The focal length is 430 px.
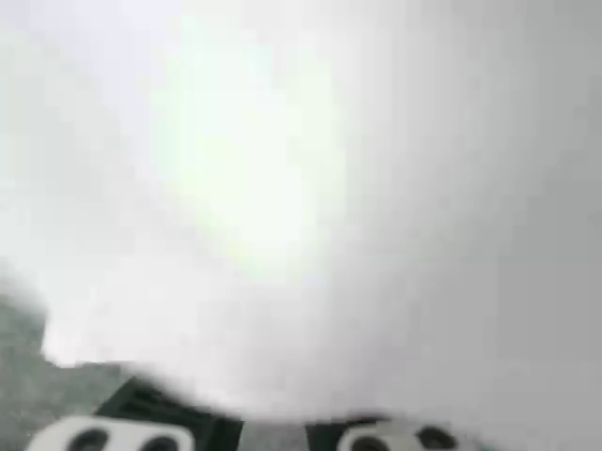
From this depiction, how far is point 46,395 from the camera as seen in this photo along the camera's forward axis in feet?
0.57

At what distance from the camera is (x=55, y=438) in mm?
69

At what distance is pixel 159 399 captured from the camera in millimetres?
86

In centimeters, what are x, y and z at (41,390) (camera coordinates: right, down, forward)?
(-10.3, 6.7, 17.1)

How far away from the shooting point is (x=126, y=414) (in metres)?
0.08

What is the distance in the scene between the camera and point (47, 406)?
177 mm

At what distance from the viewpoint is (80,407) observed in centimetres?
17.5

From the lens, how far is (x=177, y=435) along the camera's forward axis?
71 mm

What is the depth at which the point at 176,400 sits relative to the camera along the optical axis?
8.8cm

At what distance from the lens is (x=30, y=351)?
6.21 inches
